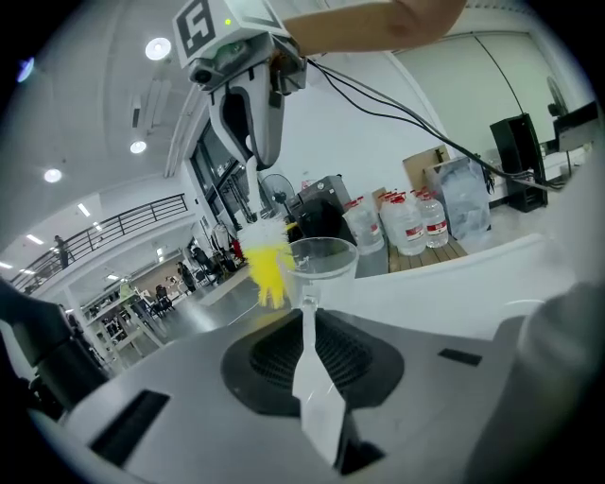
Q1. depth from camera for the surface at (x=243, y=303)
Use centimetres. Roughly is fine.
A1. 156

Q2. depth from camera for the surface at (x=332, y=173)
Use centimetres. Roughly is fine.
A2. 201

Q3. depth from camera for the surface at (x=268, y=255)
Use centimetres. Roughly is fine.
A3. 15

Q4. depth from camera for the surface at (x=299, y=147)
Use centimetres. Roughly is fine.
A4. 206

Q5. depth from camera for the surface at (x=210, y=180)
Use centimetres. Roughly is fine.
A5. 386

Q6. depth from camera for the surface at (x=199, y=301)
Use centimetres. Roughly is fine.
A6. 257

